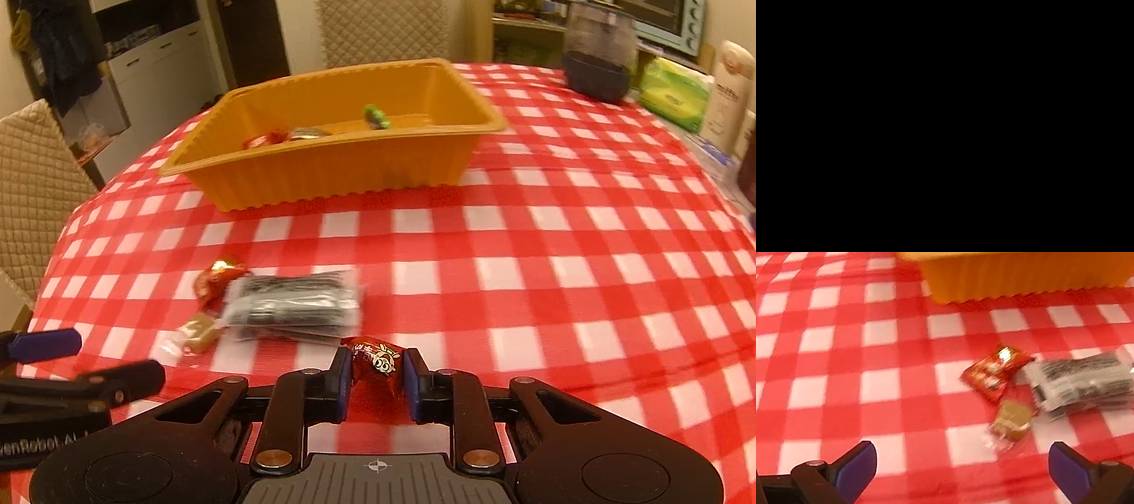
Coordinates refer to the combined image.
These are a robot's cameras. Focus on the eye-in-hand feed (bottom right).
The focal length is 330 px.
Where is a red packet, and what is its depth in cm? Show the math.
Pixel: (994, 369)
Edges: (977, 391), (1013, 347)
Apparent size = √((1013 - 977)² + (391 - 347)²) = 57 px
Real size ≈ 4.1 cm
Depth = focal length · real size / apparent size = 330 · 4.1 / 57 = 23.7 cm
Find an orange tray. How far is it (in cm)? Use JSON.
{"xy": [1016, 272], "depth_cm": 27.5}
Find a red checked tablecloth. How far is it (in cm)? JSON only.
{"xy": [795, 351], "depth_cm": 25.1}
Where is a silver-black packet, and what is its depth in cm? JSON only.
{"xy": [1086, 382], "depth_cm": 20.8}
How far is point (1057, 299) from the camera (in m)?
0.31
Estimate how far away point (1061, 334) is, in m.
0.27
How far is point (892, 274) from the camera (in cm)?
32.5
